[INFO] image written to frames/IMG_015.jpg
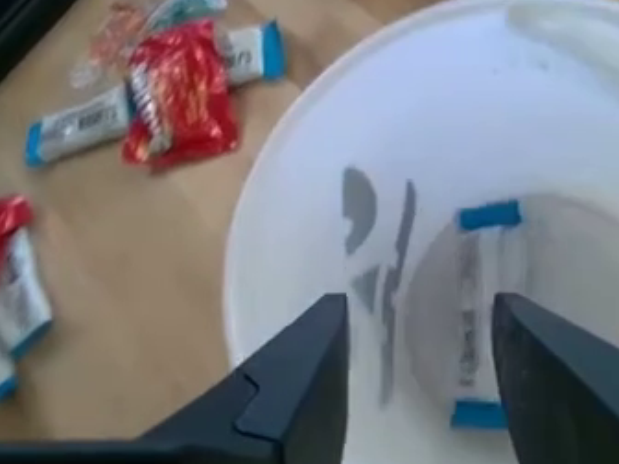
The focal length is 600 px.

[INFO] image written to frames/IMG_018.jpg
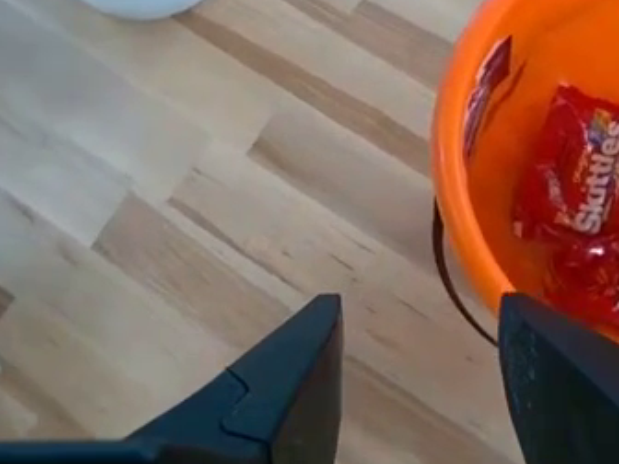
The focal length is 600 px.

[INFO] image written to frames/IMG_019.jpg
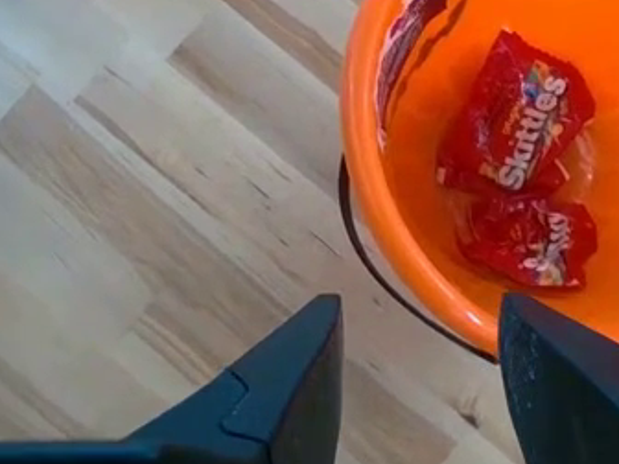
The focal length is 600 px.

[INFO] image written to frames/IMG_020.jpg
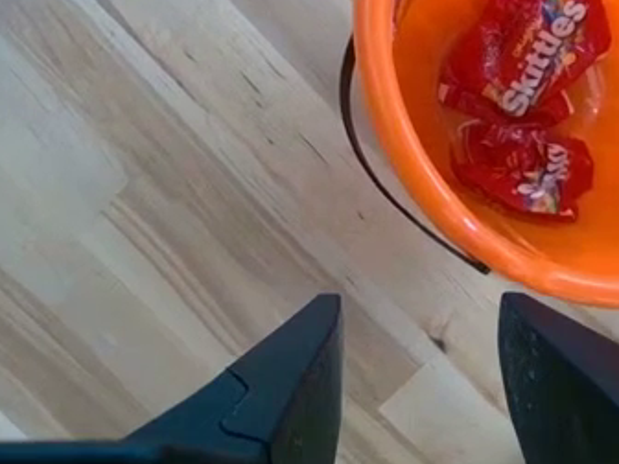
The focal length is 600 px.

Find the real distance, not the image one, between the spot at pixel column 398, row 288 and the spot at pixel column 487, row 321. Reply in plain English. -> It comes to 0.050 meters.
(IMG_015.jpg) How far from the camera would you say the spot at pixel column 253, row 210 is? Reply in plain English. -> It's roughly 0.181 meters from the lens.
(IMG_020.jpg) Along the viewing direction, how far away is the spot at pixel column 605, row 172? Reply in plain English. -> It's roughly 0.263 meters from the lens.
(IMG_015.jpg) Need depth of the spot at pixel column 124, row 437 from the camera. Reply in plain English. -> I'd say 0.317 meters.
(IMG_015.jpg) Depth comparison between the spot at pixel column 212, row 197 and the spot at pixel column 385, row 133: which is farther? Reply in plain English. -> It's the spot at pixel column 212, row 197.
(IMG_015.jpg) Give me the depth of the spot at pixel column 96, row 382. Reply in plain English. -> Close to 0.336 meters.
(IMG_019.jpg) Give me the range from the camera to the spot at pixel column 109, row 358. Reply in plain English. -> That's 0.317 meters.
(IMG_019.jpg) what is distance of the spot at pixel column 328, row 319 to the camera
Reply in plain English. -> Somewhere near 0.093 meters.
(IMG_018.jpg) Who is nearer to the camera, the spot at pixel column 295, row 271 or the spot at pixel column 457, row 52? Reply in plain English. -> The spot at pixel column 457, row 52.
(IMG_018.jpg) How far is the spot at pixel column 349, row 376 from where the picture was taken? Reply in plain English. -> Depth: 0.318 meters.
